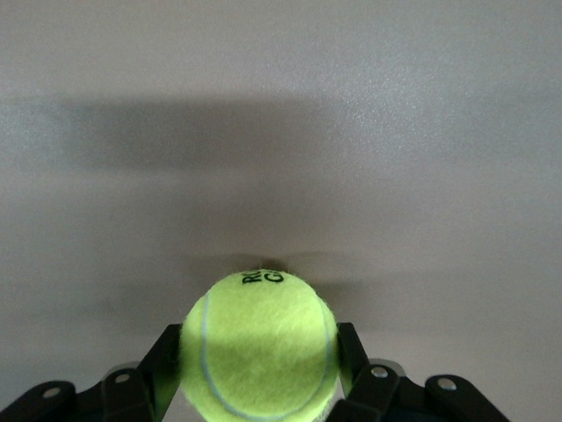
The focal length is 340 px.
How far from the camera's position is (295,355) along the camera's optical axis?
0.407 feet

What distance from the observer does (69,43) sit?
14.4 cm

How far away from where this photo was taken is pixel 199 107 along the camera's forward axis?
15.0 centimetres

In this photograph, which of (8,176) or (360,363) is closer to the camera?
(360,363)

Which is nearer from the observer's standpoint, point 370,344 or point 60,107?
point 60,107

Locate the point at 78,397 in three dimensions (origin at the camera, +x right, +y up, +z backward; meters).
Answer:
(-0.065, -0.059, -0.107)

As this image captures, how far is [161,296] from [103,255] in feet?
0.115

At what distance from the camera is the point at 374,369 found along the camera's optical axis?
112 millimetres

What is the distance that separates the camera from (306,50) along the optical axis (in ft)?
0.471

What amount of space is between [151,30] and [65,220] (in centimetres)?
9.7

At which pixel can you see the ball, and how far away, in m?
(260, 335), 0.124 m

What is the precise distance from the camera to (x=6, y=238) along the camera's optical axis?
0.543ft

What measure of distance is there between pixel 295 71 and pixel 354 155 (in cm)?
4.5

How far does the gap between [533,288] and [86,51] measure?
238 mm

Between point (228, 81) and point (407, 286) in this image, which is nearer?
point (228, 81)

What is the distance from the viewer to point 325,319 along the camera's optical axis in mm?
136

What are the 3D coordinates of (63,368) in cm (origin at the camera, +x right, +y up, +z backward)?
(-11.9, -8.5, -18.3)

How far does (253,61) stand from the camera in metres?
0.145
